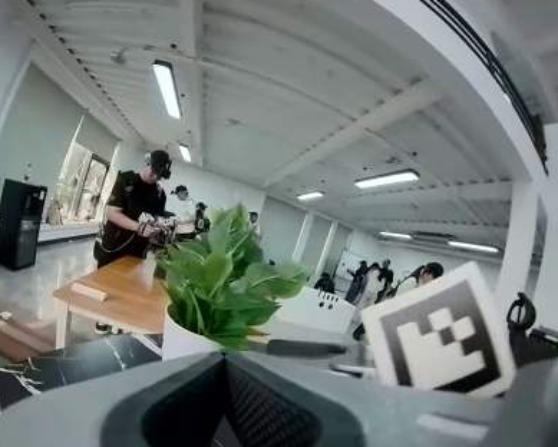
### Could you estimate how far pixel 399,135 is from the camera? A rough figure will do.
2.6 meters or so.

### Estimate how far from the lens pixel 372,182 is. A rough figure will do.
That's 3.4 meters.

### How far from the camera would you say pixel 356,125 is? A rough figure will do.
Roughly 2.5 meters.

### What distance separates pixel 221,113 from the camera? A rough figure will do.
Approximately 3.2 meters.

### Work out how far pixel 50,268 is from pixel 399,135. A rough figure will do.
It comes to 4.7 meters.

### Find which of pixel 231,237 and pixel 101,83 lies farther from the camera.
Pixel 101,83.

